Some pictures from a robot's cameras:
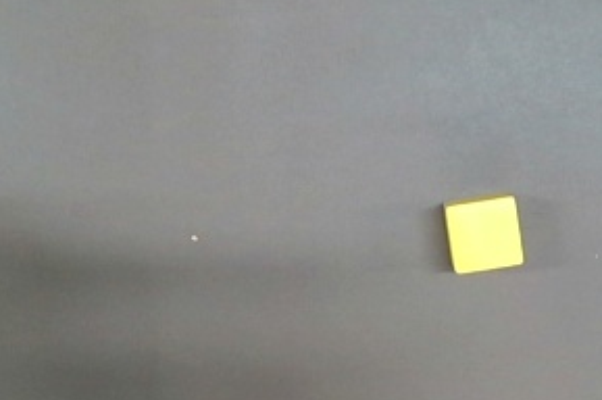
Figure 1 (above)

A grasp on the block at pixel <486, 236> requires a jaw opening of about 50 mm.
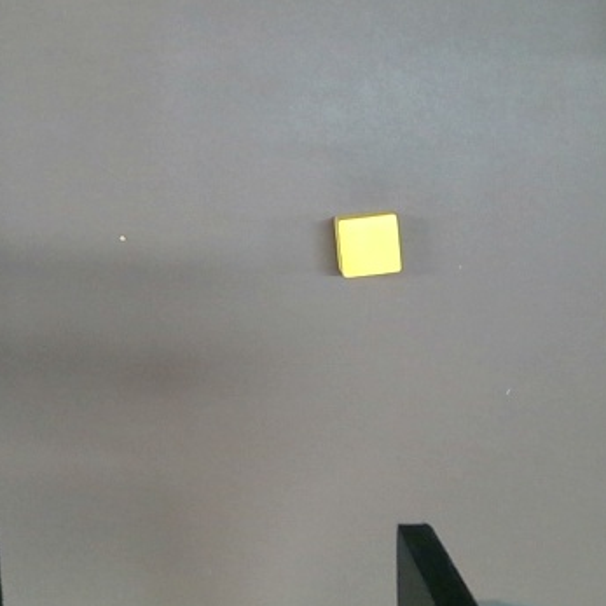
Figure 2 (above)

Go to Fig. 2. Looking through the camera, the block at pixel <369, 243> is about 570 mm away.
